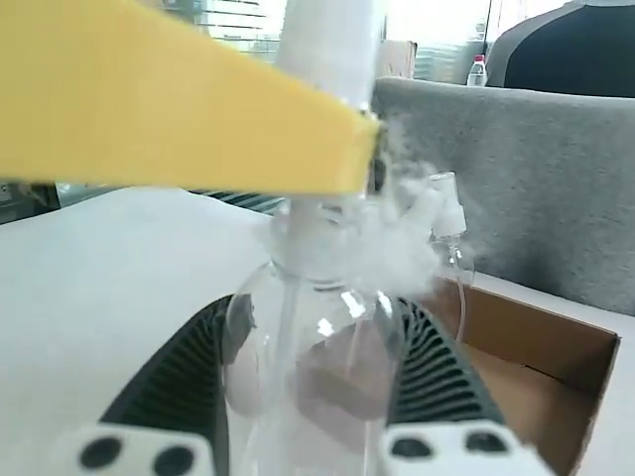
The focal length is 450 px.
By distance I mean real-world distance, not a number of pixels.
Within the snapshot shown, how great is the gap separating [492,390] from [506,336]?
0.147 feet

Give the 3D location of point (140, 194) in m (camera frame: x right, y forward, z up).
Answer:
(-0.285, 0.686, 0.066)

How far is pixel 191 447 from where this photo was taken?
0.073 metres

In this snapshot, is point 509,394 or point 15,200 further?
point 15,200

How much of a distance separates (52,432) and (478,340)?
1.003 ft

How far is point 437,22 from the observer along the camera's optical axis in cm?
162.7

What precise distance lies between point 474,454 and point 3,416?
1.085 ft

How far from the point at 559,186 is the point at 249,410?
40.5cm

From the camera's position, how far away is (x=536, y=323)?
32.6 cm

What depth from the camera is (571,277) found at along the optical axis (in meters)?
0.433

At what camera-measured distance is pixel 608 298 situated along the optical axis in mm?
417

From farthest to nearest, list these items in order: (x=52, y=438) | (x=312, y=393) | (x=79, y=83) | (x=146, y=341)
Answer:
(x=146, y=341) → (x=52, y=438) → (x=312, y=393) → (x=79, y=83)

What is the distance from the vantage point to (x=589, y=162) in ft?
1.314

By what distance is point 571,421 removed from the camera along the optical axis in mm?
294

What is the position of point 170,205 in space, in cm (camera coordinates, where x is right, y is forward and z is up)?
(-22.5, 64.2, 4.7)

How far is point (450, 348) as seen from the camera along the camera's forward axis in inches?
3.97
